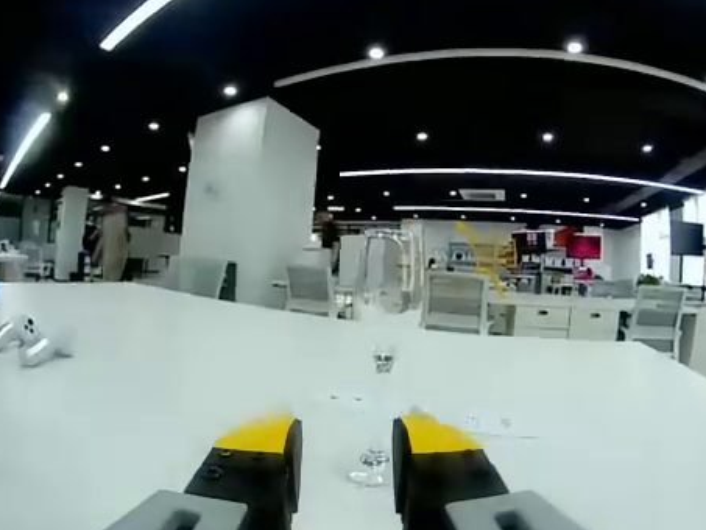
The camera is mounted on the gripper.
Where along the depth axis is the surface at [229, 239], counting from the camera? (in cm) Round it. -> approximately 281 cm
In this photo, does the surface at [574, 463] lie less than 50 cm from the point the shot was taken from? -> yep
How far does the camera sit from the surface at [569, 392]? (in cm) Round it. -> approximately 45 cm
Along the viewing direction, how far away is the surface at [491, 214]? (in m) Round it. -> approximately 4.98 m
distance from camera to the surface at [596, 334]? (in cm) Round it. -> approximately 181 cm
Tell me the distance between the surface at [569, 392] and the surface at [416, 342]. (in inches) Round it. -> approximately 18 in
